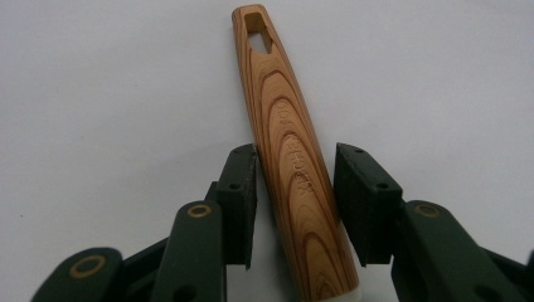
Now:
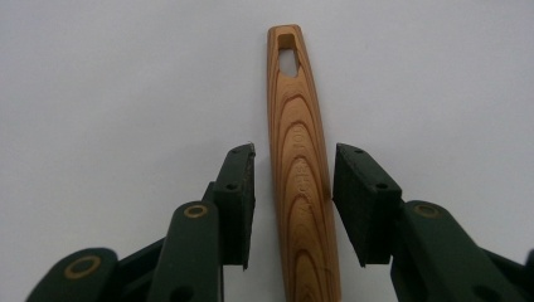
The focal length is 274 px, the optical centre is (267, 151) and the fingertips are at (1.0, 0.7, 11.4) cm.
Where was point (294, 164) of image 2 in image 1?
[284, 141]
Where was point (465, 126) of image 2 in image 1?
[464, 127]
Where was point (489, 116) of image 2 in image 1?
[489, 119]
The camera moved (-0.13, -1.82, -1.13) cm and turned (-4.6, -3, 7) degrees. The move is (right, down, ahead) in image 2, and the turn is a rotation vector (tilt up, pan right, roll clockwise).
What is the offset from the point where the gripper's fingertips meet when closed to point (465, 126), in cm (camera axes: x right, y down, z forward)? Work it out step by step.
In image 1: (464, 127)
Lens distortion: small
With the camera's turn undone = (464, 127) rotated by (4.6, 3, -7) degrees = (484, 77)
Parallax in y = 77 - 126 = -49 px
Pixels from centre = 77 - 151 = -74 px
Depth = (focal length · move down - pixels from centre · move ahead) / parallax = (274 · (-1.82) - (-74) · (-1.13)) / (-49) = (-498.68 - 83.62) / (-49) = -582.3 / (-49) = 11.9 cm
Right of the camera = (x - centre x) · depth / focal length = (465 - 267) · 11.9 / 274 = 8.6 cm
Down from the camera = (y - centre y) · depth / focal length = (126 - 151) · 11.9 / 274 = -1.1 cm
Offset = (right, down, depth) - fingertips = (8.6, -1.1, 11.9) - (1.0, 0.7, 11.4) = (7.6, -1.8, 0.5) cm
Between the fingers? no
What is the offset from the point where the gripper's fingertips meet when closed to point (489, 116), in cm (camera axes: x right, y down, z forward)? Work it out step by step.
In image 1: (489, 119)
Lens distortion: small
With the camera's turn undone = (489, 119) rotated by (4.6, 3, -7) degrees = (511, 65)
Parallax in y = 65 - 116 = -51 px
Pixels from centre = 65 - 151 = -86 px
Depth = (focal length · move down - pixels from centre · move ahead) / parallax = (274 · (-1.82) - (-86) · (-1.13)) / (-51) = (-498.68 - 97.18) / (-51) = -595.86 / (-51) = 11.7 cm
Right of the camera = (x - centre x) · depth / focal length = (489 - 267) · 11.7 / 274 = 9.5 cm
Down from the camera = (y - centre y) · depth / focal length = (116 - 151) · 11.7 / 274 = -1.5 cm
Offset = (right, down, depth) - fingertips = (9.5, -1.5, 11.7) - (1.0, 0.7, 11.4) = (8.5, -2.2, 0.3) cm
Between the fingers? no
